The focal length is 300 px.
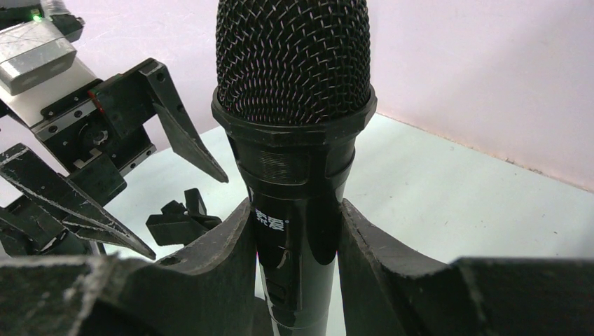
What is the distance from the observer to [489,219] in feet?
1.648

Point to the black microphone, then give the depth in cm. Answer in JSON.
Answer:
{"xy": [291, 70], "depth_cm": 7.5}

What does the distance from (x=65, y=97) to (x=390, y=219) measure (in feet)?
1.547

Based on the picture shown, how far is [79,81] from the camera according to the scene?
0.230 meters

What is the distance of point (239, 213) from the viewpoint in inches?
4.66

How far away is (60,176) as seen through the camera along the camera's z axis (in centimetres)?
21.3

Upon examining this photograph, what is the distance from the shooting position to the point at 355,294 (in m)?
0.091

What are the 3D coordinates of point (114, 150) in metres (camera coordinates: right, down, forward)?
(-0.173, -0.018, 0.279)

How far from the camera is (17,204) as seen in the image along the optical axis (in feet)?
1.330

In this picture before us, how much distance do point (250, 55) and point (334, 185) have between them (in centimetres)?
4.7

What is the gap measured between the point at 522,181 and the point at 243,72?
657mm

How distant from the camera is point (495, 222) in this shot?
496 millimetres

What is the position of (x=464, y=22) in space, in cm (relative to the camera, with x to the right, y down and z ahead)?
(32.2, -28.8, 58.5)

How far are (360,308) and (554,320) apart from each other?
0.198 ft

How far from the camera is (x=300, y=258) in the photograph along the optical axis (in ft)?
0.379

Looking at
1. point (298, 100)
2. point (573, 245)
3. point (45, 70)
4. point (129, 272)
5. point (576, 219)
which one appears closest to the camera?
point (129, 272)

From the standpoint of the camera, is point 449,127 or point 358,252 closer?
point 358,252

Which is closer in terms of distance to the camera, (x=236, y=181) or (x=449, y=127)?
(x=236, y=181)
